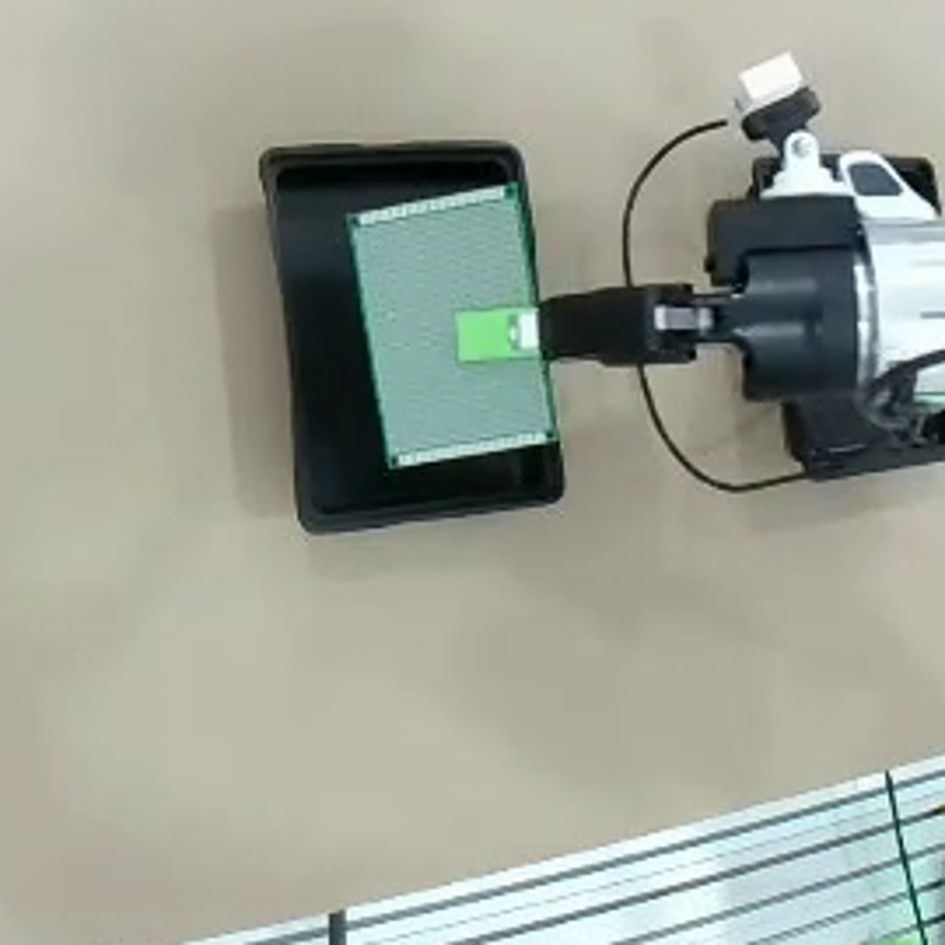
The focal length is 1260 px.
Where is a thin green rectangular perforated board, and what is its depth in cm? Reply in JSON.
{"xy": [449, 257], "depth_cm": 55.8}
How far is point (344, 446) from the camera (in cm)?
62.7
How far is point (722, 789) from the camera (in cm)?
71.4
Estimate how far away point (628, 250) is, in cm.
68.6
